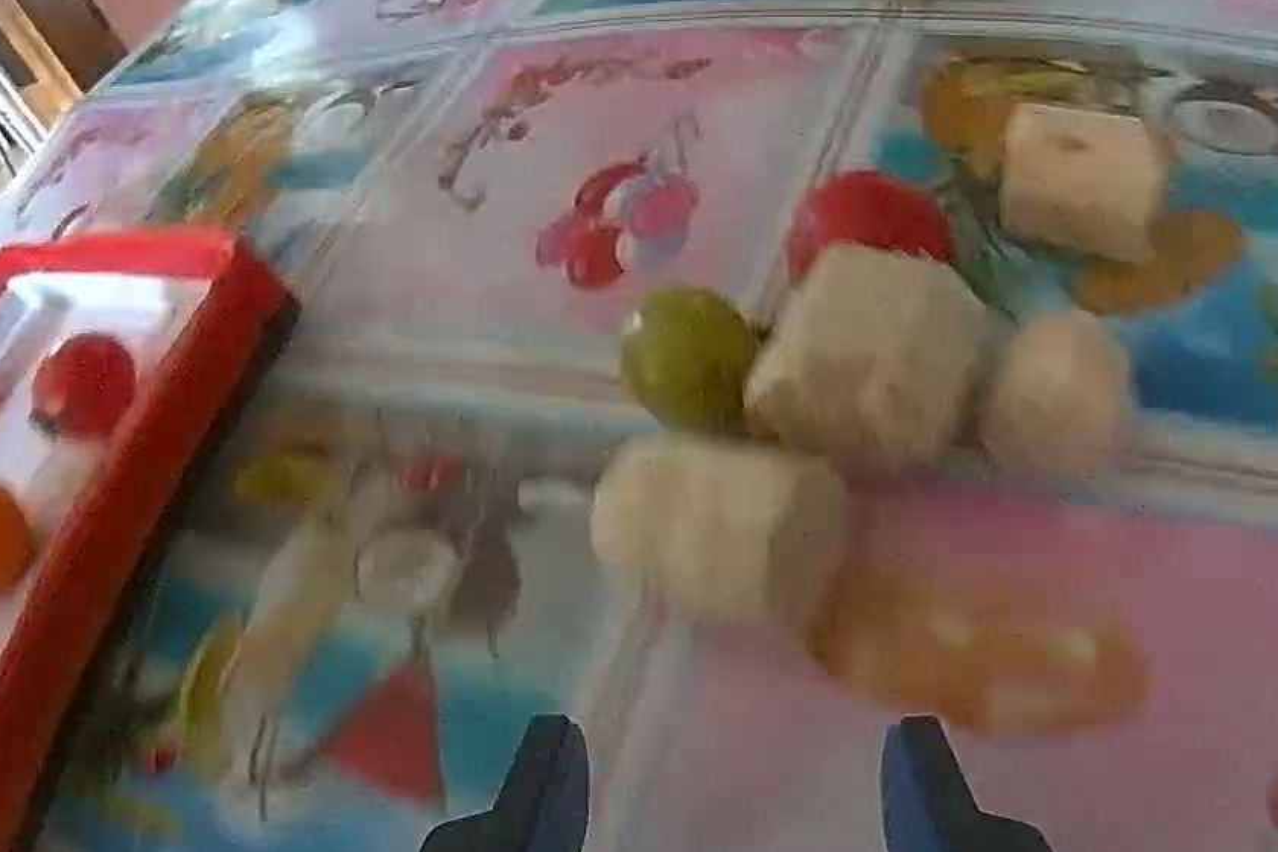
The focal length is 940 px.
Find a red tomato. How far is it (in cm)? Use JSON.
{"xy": [861, 207], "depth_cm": 15.8}
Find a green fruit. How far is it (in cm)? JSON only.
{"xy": [693, 344], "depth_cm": 16.3}
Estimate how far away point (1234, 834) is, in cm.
11.7
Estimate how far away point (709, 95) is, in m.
0.240
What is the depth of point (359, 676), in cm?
16.9
